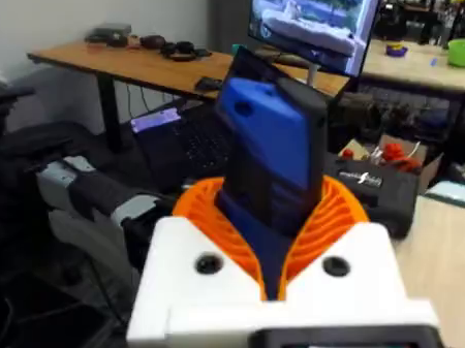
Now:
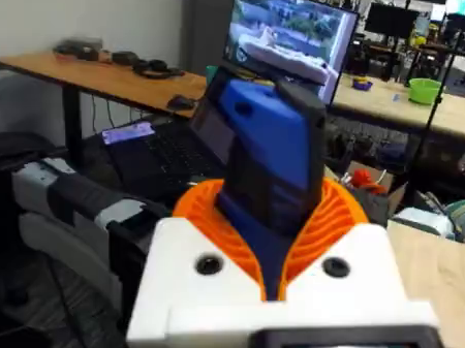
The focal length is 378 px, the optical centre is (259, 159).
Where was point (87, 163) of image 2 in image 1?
[124, 147]
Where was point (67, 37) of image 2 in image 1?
[97, 25]
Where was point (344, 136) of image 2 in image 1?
[379, 105]
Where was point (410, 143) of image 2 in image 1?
[451, 108]
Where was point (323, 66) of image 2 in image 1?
[350, 37]
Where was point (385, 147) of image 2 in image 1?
[425, 114]
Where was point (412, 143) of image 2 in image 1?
[453, 109]
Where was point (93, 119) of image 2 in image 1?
[128, 103]
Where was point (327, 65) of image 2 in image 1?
[353, 35]
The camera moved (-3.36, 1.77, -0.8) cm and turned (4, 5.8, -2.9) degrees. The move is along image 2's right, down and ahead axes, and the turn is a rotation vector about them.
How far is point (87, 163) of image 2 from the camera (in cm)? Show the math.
Match in image 1: (124, 147)
Lens distortion: small
Corrected for the turn = (124, 147) rotated by (-4, -5.8, 2.9) degrees = (79, 165)
Disparity in x = 79 - 87 = -8 px, too small to triangulate
Depth by eye ≈ 254.9 cm
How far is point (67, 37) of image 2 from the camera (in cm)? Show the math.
Match in image 1: (97, 25)
Lens distortion: small
Corrected for the turn = (97, 25) rotated by (-4, -5.8, 2.9) degrees = (61, 39)
Disparity in x = 61 - 67 = -6 px, too small to triangulate
Depth by eye ≈ 234.5 cm
